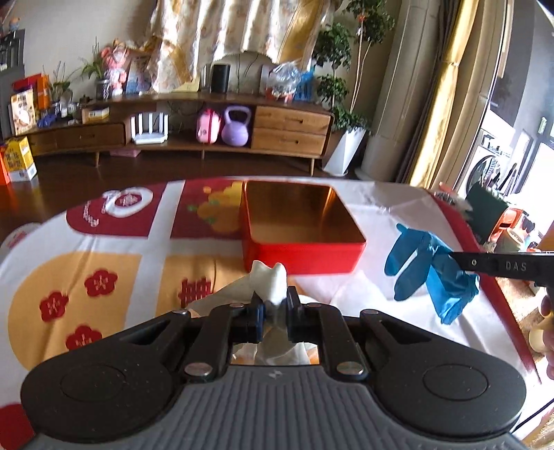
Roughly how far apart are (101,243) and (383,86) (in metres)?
1.938

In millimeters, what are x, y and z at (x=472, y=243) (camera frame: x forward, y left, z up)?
(475, -462, -31)

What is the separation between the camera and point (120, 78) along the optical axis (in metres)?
1.350

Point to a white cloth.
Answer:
(270,280)

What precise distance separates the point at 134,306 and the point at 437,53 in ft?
6.703

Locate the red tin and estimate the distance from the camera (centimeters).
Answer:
(301,235), 47.6 centimeters

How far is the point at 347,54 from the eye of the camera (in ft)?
4.552

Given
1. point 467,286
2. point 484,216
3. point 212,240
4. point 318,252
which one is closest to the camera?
point 467,286

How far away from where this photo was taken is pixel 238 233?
44.5 cm

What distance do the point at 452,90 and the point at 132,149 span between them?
2.274 m

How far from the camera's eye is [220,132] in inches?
63.00

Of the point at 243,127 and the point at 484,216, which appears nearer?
the point at 484,216

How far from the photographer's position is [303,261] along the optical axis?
0.370 metres

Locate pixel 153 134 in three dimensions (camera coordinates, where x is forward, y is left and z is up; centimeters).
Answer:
(155.5, 82.8, 65.6)

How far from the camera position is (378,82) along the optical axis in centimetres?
158.8

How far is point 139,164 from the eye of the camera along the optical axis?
1.576 m

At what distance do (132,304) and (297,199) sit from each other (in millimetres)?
362

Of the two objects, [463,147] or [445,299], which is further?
[463,147]

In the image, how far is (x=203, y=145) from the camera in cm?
158.2
